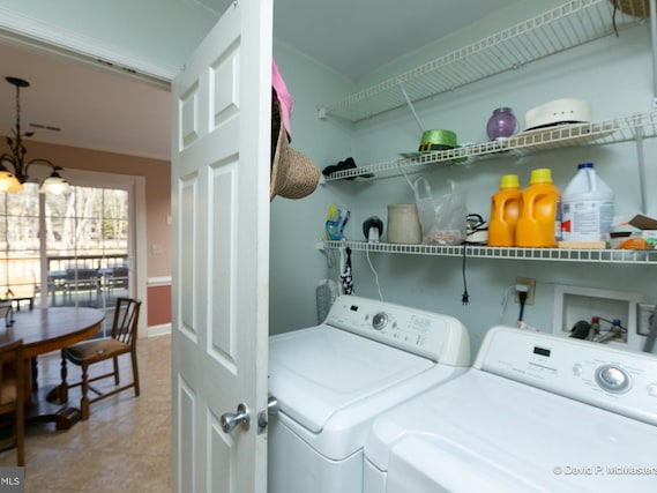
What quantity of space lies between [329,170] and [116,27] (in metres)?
1.13

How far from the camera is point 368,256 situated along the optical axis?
1.92 metres

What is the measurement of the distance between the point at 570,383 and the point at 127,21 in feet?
6.28

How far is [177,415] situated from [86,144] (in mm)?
3891

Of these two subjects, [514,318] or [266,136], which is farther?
[514,318]

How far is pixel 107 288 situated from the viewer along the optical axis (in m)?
4.08

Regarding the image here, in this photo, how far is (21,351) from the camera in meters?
1.67

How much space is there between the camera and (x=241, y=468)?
81 cm

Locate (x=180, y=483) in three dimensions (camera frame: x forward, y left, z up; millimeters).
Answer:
(1238, 591, -941)

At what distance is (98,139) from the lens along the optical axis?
11.7 ft

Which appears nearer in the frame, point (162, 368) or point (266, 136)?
point (266, 136)

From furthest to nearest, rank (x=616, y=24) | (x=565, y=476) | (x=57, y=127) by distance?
1. (x=57, y=127)
2. (x=616, y=24)
3. (x=565, y=476)

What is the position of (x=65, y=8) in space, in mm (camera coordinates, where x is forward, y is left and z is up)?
(1054, 911, 821)

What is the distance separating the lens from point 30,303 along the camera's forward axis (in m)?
2.67

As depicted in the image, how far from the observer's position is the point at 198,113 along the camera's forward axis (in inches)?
42.8

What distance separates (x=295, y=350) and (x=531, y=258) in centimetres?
88

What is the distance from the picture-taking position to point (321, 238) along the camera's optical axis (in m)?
1.91

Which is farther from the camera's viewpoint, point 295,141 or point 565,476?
point 295,141

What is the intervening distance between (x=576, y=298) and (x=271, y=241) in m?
1.35

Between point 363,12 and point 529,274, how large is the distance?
1.35 metres

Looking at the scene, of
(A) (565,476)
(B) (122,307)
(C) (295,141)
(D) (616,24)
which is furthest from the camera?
(B) (122,307)

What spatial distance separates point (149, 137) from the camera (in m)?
3.57

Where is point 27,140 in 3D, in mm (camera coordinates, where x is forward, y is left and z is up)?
(3432, 3414, 1202)
